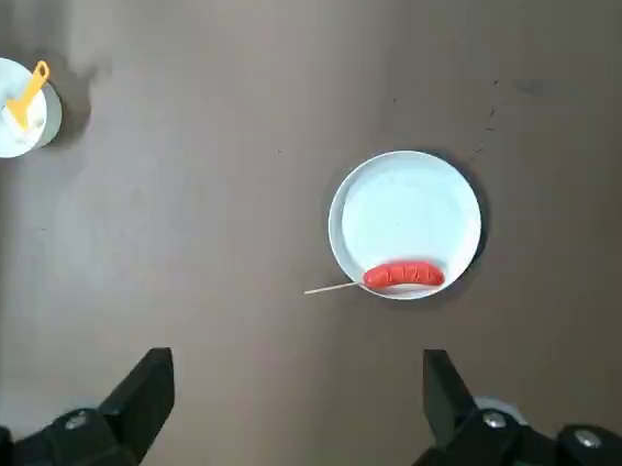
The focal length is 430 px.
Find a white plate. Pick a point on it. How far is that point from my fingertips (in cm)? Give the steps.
Where the fingertips would meet: pixel (301, 353), depth ~ 15.6 cm
White plate: pixel (404, 207), depth ~ 52.9 cm
Ahead = object depth - fingertip depth = 52.9 - 15.6 = 37.3 cm
Right of the fingertips ~ 10.8 cm
Down from the fingertips ~ -5.1 cm
Straight-line distance = sqrt(ahead**2 + right**2 + down**2) = sqrt(37.3**2 + 10.8**2 + (-5.1)**2) = 39.2 cm
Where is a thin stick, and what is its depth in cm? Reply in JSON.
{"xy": [353, 284], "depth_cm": 54.7}
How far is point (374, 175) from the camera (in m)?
0.53
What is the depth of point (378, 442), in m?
0.57
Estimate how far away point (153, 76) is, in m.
0.54
